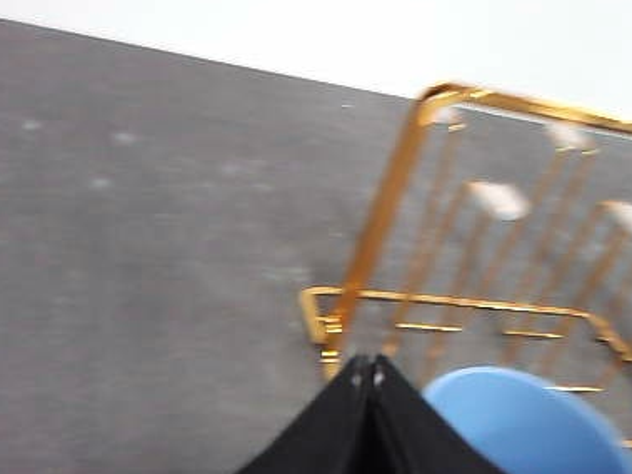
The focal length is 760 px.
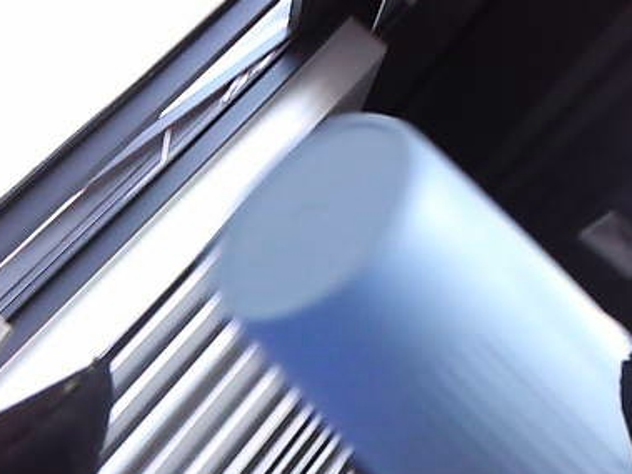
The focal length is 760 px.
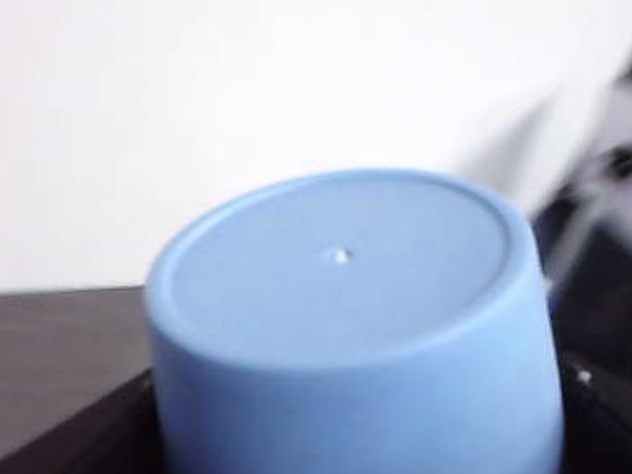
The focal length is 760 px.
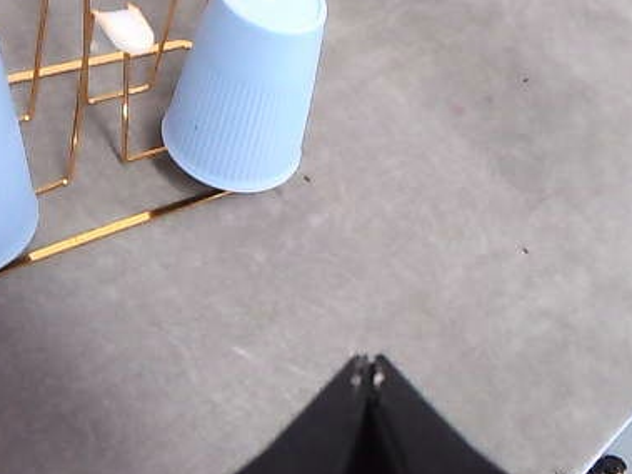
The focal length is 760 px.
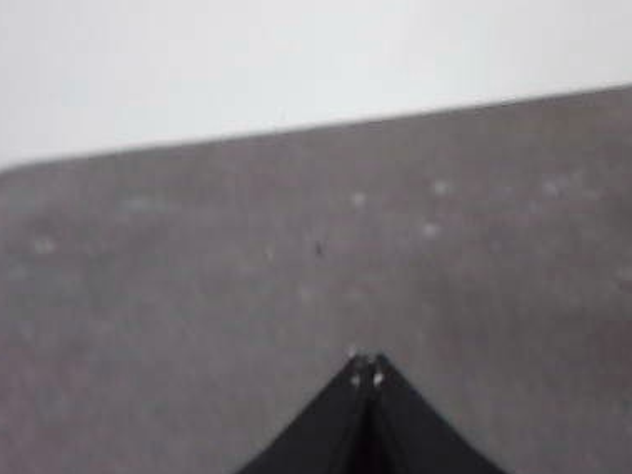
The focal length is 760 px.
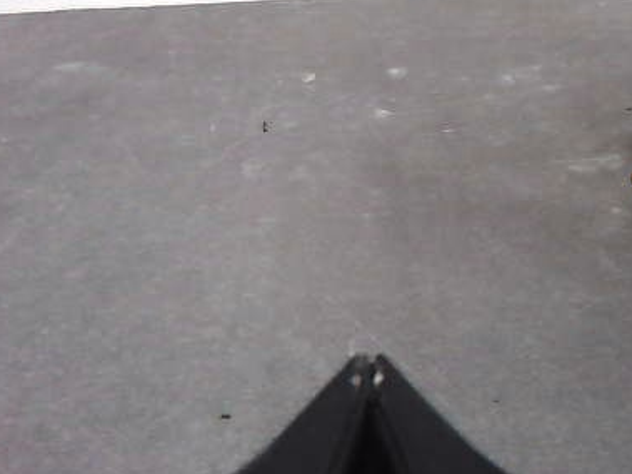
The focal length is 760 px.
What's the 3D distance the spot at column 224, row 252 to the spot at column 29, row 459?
13.2 centimeters
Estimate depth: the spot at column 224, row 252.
37.3 centimeters
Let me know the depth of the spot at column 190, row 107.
51.8 centimeters
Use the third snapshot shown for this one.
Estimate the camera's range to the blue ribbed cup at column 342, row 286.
9.9 centimeters
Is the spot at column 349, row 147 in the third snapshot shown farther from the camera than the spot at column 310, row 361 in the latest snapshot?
yes
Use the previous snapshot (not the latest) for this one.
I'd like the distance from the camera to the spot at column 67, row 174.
73.5 centimeters
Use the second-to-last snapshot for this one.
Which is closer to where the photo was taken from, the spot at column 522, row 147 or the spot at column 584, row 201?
the spot at column 584, row 201
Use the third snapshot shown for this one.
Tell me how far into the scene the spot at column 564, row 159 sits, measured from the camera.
127.4 centimeters
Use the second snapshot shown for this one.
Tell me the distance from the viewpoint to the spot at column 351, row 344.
16.9 centimeters
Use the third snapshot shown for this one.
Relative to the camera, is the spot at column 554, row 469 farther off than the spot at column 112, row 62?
no
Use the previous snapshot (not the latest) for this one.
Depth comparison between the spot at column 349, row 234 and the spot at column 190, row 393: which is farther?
the spot at column 349, row 234
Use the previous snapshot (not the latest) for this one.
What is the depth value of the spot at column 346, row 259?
49.2 centimeters
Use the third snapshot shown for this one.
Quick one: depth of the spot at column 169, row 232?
84.3 centimeters
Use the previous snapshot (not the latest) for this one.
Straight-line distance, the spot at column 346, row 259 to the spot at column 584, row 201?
17.3 centimeters
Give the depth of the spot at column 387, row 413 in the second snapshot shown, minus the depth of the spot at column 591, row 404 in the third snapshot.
6.4 centimeters
